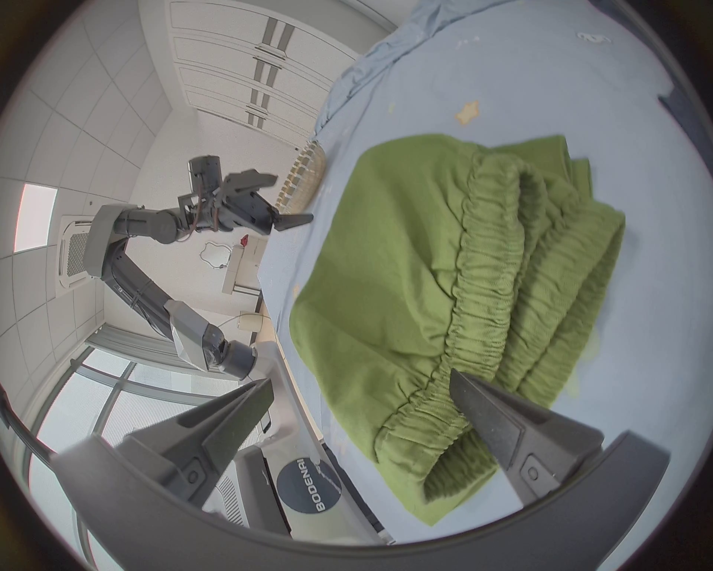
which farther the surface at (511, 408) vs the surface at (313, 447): The surface at (313, 447).
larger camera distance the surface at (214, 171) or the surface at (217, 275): The surface at (217, 275).
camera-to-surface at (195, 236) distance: 2.61 m.
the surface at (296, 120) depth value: 1.50 m.
